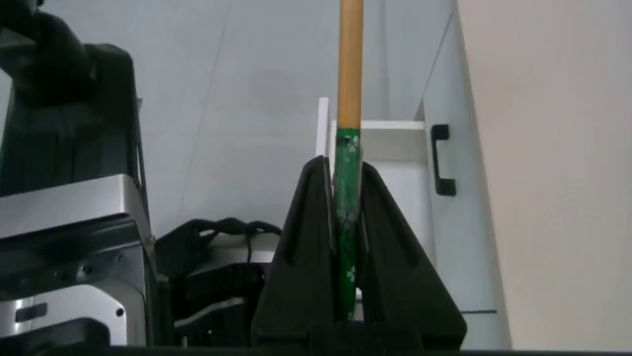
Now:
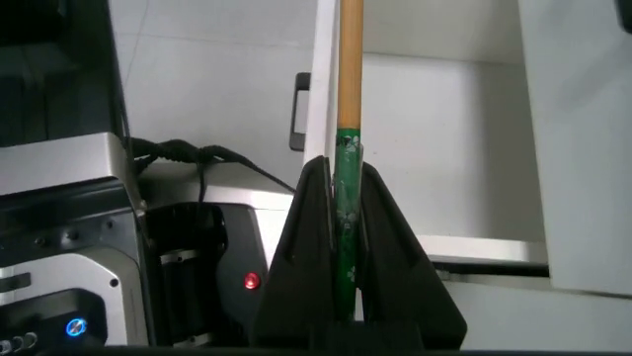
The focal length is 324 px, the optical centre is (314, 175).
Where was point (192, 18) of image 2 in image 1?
[236, 116]
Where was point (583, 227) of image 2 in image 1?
[447, 286]
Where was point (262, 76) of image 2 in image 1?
[290, 158]
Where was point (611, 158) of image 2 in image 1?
[450, 252]
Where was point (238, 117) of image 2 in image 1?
[272, 191]
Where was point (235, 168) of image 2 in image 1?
[272, 237]
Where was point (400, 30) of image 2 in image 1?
[373, 149]
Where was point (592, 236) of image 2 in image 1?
[448, 291]
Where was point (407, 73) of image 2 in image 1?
[384, 172]
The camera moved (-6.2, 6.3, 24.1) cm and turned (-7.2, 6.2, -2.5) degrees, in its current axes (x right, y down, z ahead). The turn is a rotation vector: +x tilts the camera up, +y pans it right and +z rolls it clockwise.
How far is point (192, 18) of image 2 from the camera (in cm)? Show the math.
Same point in image 1: (236, 116)
Lens distortion: small
Without the rotation = (236, 116) rotated by (7.2, -6.2, 2.5) degrees = (198, 66)
Parallax in y = 66 − 18 = 48 px
Pixels from centre = 66 − 175 = -109 px
Depth = (focal length × move down − pixels from centre × move ahead) ÷ parallax = (324 × 6.3 − (-109) × 24.1) ÷ 48 = (2041.2 − (-2626.9)) ÷ 48 = 4668.1 ÷ 48 = 97.3 cm
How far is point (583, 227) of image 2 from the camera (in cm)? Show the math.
Same point in image 1: (447, 286)
Lens distortion: small
Without the rotation = (447, 286) rotated by (7.2, -6.2, 2.5) degrees = (400, 244)
Parallax in x = 400 − 583 = -183 px
Pixels from centre = 400 − 314 = 86 px
Depth = (focal length × move right − pixels from centre × move ahead) ÷ parallax = (324 × (-6.2) − 86 × 24.1) ÷ (-183) = (-2008.8 − 2072.6) ÷ (-183) = -4081.4 ÷ (-183) = 22.3 cm
